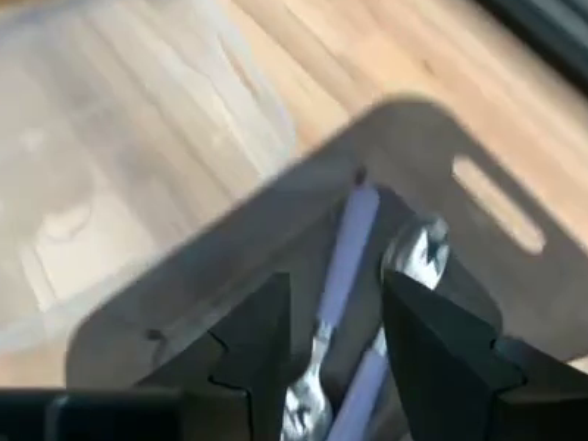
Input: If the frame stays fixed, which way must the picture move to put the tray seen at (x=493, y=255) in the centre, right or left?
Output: left
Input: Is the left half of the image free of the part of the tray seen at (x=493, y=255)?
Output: yes
